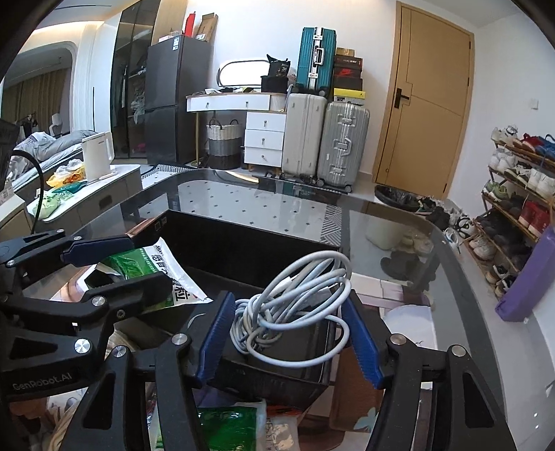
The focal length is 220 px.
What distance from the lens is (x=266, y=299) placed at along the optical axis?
0.11 m

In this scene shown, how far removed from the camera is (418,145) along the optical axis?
1.79 meters

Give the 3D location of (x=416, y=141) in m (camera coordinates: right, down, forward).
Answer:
(1.388, -0.889, 1.784)

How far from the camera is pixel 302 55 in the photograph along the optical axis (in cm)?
136.2

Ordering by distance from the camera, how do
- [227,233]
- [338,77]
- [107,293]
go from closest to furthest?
[107,293] → [227,233] → [338,77]

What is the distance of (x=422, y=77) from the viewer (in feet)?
4.69

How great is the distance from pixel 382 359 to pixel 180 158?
7.884 ft

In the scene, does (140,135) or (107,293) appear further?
(140,135)

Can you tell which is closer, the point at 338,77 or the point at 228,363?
the point at 228,363

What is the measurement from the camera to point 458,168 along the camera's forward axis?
1.71m

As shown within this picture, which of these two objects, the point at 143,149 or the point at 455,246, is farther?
the point at 143,149

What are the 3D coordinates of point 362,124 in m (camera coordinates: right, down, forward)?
(0.637, -0.787, 1.466)

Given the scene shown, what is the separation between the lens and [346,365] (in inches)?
5.89

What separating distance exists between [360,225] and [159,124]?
231.7 cm

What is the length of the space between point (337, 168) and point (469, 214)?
53.79 inches

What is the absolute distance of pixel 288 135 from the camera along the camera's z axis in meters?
1.70

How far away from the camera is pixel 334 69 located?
4.746 ft

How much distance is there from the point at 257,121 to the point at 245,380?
6.221 feet

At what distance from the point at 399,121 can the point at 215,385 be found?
2.35 meters

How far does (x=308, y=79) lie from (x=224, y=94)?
72.0 centimetres

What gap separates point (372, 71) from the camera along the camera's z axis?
1.59m

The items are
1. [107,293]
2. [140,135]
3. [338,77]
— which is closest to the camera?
[107,293]

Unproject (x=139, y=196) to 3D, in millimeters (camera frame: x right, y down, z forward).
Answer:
(-308, -69, 418)
